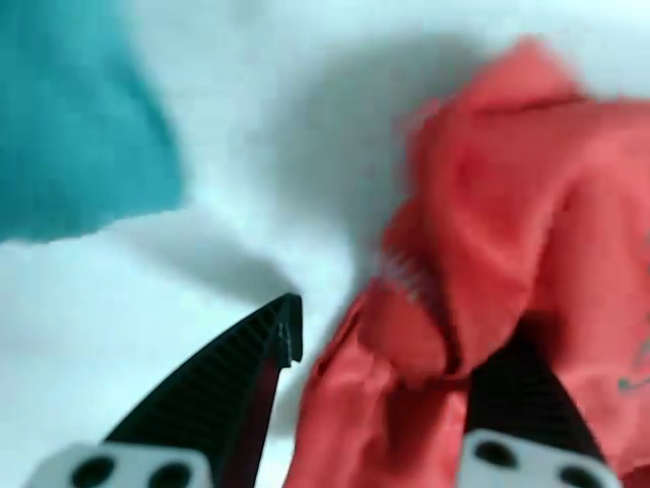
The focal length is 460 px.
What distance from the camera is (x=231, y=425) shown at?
8.5cm

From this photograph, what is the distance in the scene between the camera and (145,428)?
0.08 m

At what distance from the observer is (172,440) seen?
0.08 meters

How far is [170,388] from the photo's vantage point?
0.303ft

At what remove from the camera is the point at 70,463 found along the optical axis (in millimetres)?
73

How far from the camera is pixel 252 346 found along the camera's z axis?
0.10 m

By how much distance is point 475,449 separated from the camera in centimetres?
7.7

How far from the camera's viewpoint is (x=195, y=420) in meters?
0.09

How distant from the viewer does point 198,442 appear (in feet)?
0.27
